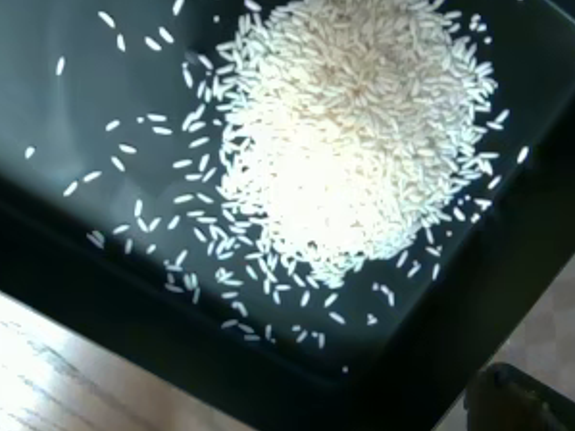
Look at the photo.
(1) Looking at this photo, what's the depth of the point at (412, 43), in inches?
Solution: 8.6 inches
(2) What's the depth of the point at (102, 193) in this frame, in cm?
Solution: 21.9 centimetres
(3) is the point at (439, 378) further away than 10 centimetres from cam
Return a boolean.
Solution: true
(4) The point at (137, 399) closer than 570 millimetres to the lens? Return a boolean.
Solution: true
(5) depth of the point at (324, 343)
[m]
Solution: 0.252 metres
